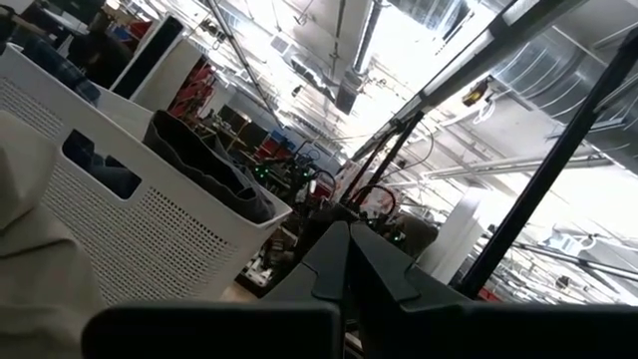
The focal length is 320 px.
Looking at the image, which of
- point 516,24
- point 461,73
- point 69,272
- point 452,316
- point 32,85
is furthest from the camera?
point 461,73

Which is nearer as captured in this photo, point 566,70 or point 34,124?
point 34,124

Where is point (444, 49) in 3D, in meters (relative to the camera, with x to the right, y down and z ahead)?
(1.077, -1.167, 2.814)

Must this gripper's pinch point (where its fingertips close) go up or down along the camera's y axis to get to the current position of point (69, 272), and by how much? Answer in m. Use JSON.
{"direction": "down", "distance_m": 0.034}

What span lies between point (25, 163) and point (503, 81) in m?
3.075

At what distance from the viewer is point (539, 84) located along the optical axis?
8.042 feet

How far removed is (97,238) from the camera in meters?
0.294

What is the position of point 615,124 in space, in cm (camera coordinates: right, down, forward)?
(212.7, -42.1, 230.8)

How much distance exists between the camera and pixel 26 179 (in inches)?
7.13

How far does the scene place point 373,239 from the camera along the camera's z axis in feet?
0.292

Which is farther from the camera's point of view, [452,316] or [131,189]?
[131,189]

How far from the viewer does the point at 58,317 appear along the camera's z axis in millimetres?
170

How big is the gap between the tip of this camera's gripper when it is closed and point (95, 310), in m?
0.183

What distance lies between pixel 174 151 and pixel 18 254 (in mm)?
143

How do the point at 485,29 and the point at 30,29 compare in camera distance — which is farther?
the point at 30,29

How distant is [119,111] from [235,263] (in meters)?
0.333

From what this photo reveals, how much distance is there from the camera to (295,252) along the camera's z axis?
58.3cm

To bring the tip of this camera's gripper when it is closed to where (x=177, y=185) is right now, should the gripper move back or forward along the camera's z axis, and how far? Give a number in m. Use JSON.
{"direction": "forward", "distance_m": 0.179}

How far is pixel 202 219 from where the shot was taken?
289 mm

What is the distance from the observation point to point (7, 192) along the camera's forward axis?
168 mm

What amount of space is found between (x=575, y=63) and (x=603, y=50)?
8.51 inches

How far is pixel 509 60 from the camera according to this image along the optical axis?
244.1cm

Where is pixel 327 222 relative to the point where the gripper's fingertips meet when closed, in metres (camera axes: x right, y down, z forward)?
(0.001, 0.055, 0.482)

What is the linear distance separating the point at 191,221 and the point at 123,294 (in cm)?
9.4

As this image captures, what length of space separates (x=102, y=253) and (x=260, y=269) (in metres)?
0.585

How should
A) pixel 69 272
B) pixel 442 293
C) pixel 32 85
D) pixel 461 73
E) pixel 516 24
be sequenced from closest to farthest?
pixel 442 293 → pixel 69 272 → pixel 32 85 → pixel 516 24 → pixel 461 73

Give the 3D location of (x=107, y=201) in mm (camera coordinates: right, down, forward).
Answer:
(-196, 18, 293)
